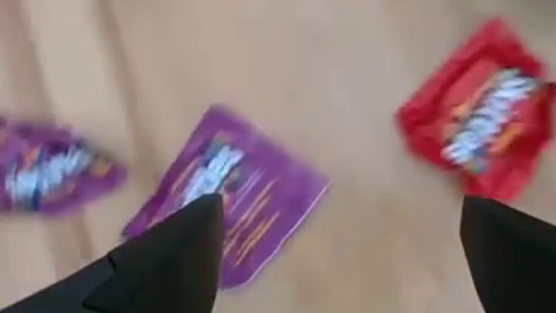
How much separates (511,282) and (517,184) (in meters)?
0.155

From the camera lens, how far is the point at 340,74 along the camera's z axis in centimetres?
25.4

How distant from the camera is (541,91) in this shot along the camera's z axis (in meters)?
0.224

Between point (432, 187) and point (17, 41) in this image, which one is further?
point (17, 41)

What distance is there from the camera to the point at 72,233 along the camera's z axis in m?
0.267

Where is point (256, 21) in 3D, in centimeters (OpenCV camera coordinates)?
(-1.2, -7.3, 26.1)

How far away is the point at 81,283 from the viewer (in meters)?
0.066

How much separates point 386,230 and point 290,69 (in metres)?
0.097

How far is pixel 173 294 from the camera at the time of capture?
2.99 inches

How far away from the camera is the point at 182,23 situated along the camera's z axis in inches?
10.46

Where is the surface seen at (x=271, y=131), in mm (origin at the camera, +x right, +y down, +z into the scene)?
(-3, -13, 257)

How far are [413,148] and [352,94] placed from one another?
1.66 inches

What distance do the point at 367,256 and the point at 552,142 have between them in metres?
0.109

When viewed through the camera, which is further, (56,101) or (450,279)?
(56,101)

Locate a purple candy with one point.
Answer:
(229, 194)

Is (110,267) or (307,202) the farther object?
(307,202)

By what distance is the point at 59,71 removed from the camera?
0.273 metres

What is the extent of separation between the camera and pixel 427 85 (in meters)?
0.245
